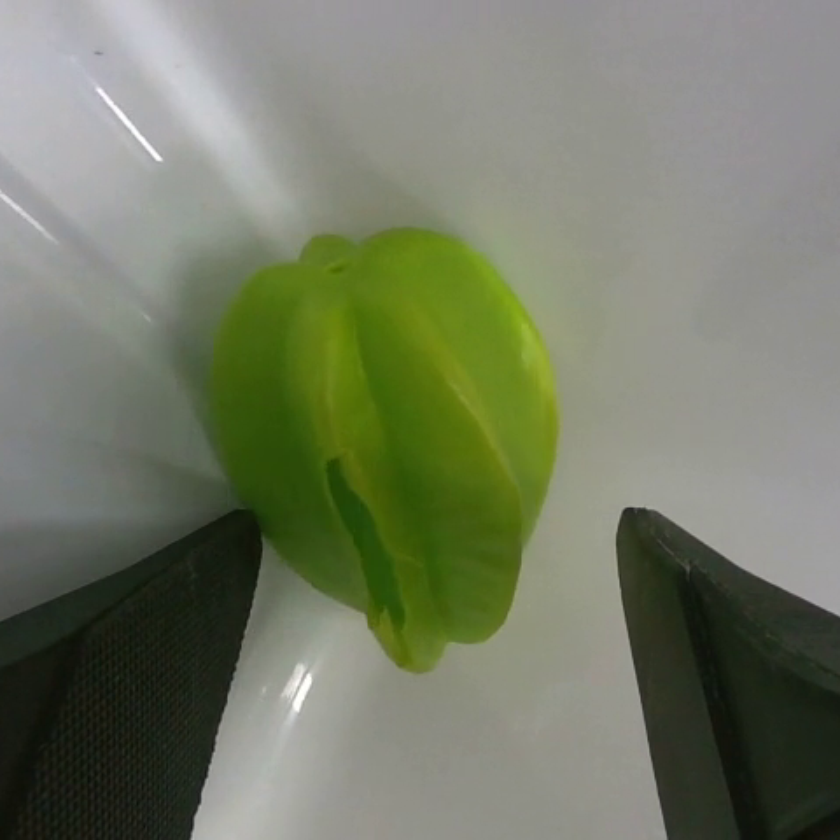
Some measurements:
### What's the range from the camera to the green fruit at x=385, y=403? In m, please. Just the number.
0.11

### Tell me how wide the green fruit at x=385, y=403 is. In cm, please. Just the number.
6

